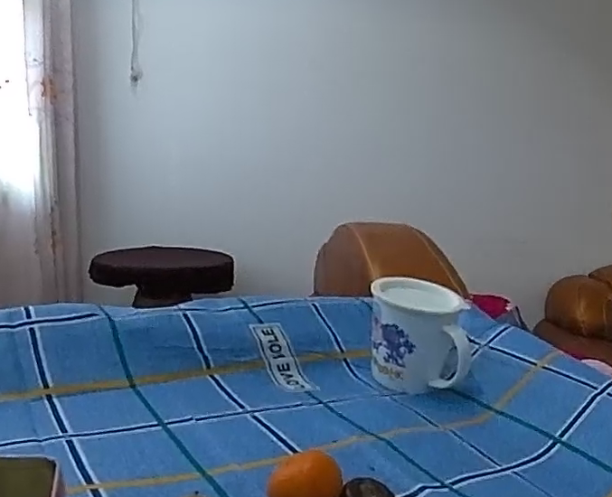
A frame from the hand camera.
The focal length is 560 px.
- How far away does point <350, 52> sit from the point where this was shot? In m, please. A rough figure will do.
- 2.6 m.
- Is the white mug at <413, 337> more than 1 m from where the picture was taken?
- No.
- i need the depth for point <560, 341>
In m, please. A rough figure will do.
- 2.4 m.
- How do point <342, 445> and point <112, 5> compare, which is closer to the camera?
- Point <342, 445>.
- Between point <537, 351> and point <241, 59>, which is at greater depth?
- Point <241, 59>.
- Guess how far point <198, 252> is from the lens. In m, please. A rough figure will do.
- 2.4 m.
- Q: distance between the white mug at <413, 337> and point <198, 252>? In m, please. A rough figure will do.
- 2.0 m.
- How far is point <112, 5> located from point <342, 445>? In m, please. A rough figure will do.
- 2.7 m.
